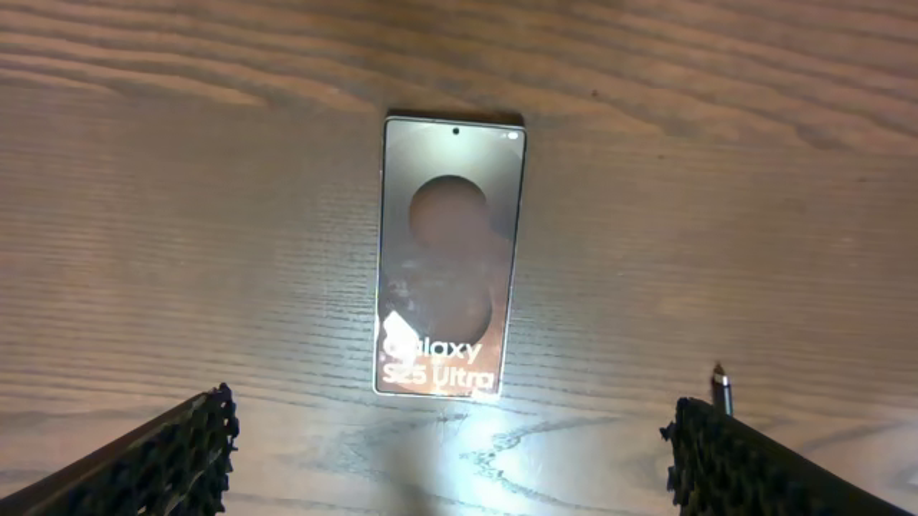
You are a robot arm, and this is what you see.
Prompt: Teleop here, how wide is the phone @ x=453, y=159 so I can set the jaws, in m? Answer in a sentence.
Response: The phone @ x=453, y=159 is approximately 0.076m in width.

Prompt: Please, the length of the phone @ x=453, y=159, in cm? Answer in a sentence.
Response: Based on the photo, the length of the phone @ x=453, y=159 is estimated at 16.3cm.

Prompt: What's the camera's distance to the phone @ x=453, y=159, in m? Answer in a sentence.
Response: The z-distance from the camera to the phone @ x=453, y=159 is 0.252m.

